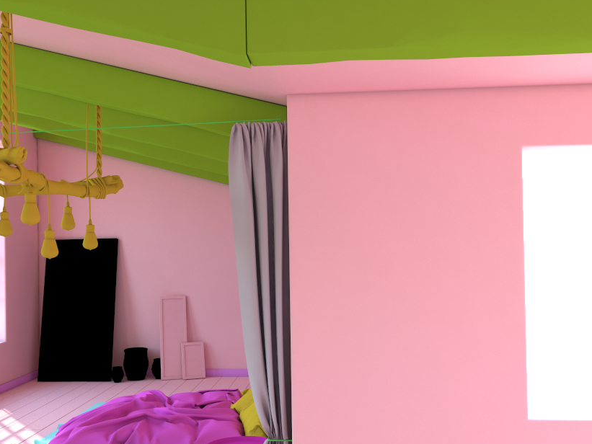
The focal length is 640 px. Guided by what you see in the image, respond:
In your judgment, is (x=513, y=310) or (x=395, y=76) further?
(x=513, y=310)

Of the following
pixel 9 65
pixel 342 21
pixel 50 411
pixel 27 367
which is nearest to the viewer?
pixel 342 21

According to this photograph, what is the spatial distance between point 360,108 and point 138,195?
22.5 feet

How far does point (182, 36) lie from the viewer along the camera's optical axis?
2.32 metres

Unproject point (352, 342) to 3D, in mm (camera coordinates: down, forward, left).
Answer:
(741, 3908, -345)

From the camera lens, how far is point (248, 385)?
30.3ft

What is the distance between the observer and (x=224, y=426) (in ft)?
18.6

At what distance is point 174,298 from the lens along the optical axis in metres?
9.97

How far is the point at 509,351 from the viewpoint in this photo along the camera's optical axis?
385cm

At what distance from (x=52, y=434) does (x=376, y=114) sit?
516cm

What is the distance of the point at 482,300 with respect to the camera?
12.7ft

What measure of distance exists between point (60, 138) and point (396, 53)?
888 cm

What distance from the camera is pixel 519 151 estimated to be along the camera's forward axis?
390 cm

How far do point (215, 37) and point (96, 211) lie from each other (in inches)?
332

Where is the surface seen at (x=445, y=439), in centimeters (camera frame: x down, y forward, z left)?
(132, 385, -91)

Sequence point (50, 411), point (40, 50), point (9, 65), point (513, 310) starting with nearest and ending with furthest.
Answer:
point (9, 65) < point (513, 310) < point (40, 50) < point (50, 411)

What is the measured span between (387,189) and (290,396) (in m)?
1.50

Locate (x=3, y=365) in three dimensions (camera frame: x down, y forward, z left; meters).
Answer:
(2.07, 9.03, 4.20)

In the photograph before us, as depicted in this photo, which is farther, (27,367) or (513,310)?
(27,367)

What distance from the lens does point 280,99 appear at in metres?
4.17

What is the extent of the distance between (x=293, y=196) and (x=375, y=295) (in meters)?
0.79

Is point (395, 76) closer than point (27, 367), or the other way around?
point (395, 76)

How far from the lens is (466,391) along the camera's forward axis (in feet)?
12.6
